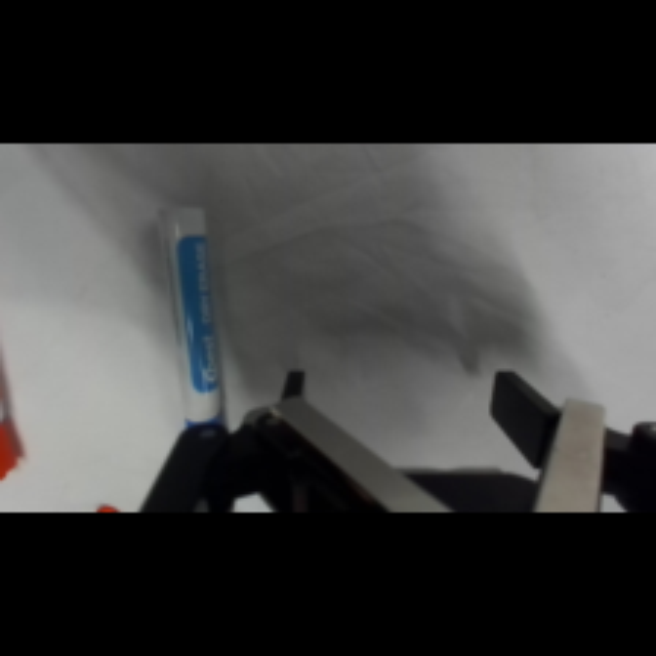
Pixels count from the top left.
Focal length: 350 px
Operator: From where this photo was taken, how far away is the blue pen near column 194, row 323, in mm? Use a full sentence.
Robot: The camera is separated from the blue pen near column 194, row 323 by 146 mm.
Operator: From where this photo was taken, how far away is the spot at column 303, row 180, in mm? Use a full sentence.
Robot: The camera is separated from the spot at column 303, row 180 by 145 mm.
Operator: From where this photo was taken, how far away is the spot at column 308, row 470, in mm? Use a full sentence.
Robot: The camera is separated from the spot at column 308, row 470 by 90 mm.
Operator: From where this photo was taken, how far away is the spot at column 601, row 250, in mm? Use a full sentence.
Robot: The camera is separated from the spot at column 601, row 250 by 155 mm.
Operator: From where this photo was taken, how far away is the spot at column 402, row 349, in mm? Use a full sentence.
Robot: The camera is separated from the spot at column 402, row 349 by 163 mm.
